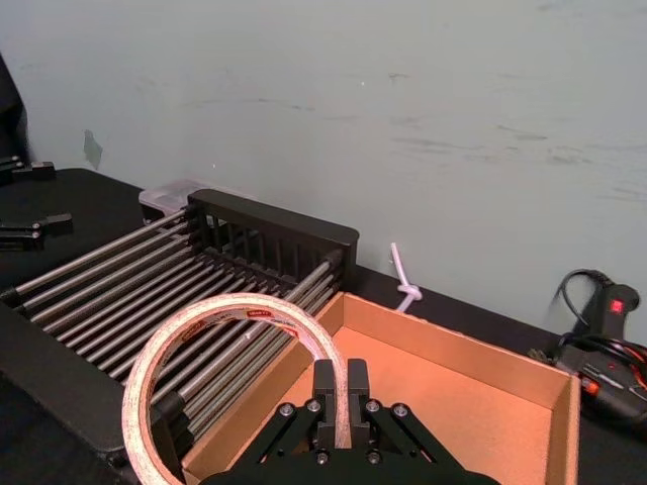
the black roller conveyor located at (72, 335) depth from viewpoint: 0.367 metres
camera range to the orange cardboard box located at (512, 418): 0.301 metres
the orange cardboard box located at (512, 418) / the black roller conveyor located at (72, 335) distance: 0.386 metres
